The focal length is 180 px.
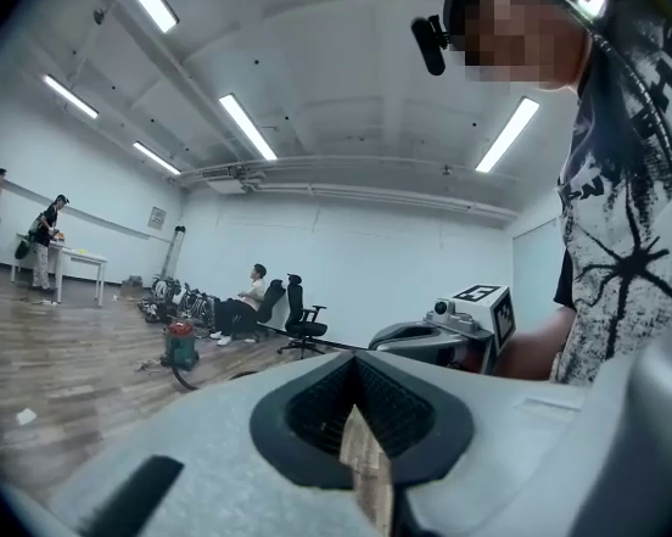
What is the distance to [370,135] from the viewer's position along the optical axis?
2837 millimetres

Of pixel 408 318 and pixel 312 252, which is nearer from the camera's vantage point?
pixel 408 318

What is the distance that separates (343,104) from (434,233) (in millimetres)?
2715

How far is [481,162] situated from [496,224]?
1845 mm

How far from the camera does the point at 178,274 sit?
13.528 ft

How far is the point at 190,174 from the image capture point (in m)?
3.708

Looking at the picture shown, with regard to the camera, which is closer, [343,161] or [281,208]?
[343,161]

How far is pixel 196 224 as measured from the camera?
14.044 feet

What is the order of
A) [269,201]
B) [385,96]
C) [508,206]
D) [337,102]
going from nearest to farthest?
[385,96], [337,102], [508,206], [269,201]

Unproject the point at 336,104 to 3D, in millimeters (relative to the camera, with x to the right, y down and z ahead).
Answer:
(-33, -2555, 2289)

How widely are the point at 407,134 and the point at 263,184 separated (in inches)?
113.05

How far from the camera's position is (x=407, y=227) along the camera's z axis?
3.269 m

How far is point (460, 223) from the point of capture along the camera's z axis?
3.065 meters

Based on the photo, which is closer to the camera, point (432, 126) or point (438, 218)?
point (432, 126)

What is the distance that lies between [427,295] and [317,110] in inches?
144.45

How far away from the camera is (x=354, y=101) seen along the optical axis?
2.198 m

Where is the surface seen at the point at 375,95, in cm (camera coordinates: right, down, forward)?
(53.2, -252.0, 203.4)

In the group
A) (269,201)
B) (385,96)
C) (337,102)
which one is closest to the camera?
(385,96)

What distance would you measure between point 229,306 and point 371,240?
8.812ft

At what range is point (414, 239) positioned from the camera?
10.522ft

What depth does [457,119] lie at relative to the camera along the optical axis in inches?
78.99

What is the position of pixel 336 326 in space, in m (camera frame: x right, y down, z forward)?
(0.005, 1.057, 3.253)

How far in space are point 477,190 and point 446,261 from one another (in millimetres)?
1567
